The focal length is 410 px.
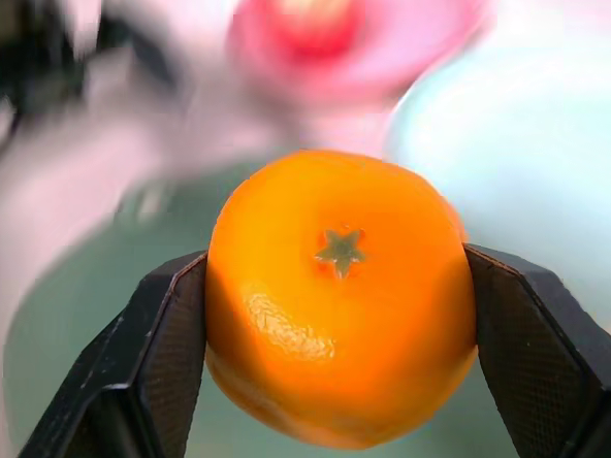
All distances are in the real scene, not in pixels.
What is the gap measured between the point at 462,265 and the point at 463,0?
0.31 m

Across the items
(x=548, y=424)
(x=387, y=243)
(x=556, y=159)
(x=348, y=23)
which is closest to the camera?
(x=548, y=424)

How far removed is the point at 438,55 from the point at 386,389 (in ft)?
0.90

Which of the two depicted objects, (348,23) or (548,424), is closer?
(548,424)

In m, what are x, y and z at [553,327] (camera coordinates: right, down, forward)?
(0.039, 0.016, 0.065)

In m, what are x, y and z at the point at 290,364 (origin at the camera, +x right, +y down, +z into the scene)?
(-0.003, 0.026, 0.078)

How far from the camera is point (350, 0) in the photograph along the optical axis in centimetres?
30.1

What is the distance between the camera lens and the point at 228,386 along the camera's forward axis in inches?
3.53

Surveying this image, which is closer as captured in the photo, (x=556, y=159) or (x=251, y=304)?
(x=251, y=304)

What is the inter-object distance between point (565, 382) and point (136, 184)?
263mm

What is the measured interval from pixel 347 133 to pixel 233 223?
19.1 centimetres

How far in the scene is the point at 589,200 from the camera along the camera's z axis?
0.21 metres

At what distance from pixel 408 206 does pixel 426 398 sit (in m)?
0.04

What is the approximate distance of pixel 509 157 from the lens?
23.9 cm

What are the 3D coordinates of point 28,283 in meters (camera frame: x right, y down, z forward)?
(-0.167, 0.033, 0.238)

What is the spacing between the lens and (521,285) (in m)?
0.07

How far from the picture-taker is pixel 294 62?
0.31 m

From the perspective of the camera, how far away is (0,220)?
270 mm

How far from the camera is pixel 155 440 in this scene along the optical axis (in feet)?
0.20

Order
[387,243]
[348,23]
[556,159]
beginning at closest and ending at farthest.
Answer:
[387,243] < [556,159] < [348,23]

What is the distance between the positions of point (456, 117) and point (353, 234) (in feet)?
0.68

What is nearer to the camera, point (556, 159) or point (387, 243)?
point (387, 243)

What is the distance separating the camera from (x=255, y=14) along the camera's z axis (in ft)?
0.98
